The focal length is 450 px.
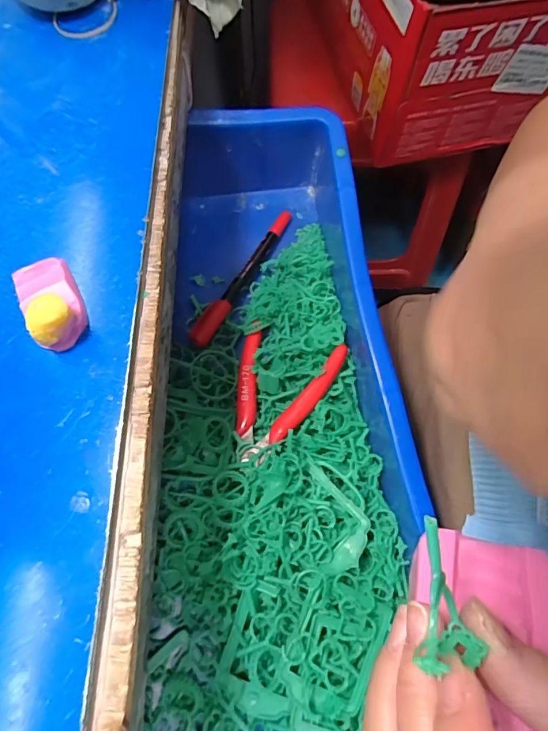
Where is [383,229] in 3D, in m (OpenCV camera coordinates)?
(0.253, -0.313, 1.038)

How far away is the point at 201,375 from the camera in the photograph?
0.329m

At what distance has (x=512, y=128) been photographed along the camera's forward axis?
55.8cm

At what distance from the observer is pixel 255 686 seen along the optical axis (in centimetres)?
26.4

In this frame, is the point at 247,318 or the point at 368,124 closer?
the point at 247,318

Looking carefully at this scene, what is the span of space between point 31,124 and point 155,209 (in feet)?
0.282

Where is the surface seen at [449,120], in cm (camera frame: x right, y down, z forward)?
(20.5, -28.5, 52.4)

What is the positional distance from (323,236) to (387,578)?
0.263 metres

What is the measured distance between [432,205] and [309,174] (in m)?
0.466

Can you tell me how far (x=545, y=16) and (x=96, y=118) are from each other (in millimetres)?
449

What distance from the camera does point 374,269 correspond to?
34.19 inches

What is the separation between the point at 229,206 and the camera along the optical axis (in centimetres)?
38.7

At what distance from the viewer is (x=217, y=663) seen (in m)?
0.267

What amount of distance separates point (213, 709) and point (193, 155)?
373 millimetres

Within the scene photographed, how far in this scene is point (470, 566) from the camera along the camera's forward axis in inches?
6.62

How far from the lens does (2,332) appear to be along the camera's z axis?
0.655ft

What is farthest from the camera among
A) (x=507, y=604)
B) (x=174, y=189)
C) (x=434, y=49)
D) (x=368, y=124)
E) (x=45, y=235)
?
(x=368, y=124)

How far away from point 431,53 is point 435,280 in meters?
0.610

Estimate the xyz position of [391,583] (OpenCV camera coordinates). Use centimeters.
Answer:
(7.2, 13.4, 27.7)

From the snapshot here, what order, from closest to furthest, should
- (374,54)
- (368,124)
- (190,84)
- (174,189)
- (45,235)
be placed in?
(45,235) < (174,189) < (190,84) < (374,54) < (368,124)

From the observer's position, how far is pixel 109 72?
0.817 feet

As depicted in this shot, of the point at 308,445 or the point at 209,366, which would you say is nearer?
the point at 308,445
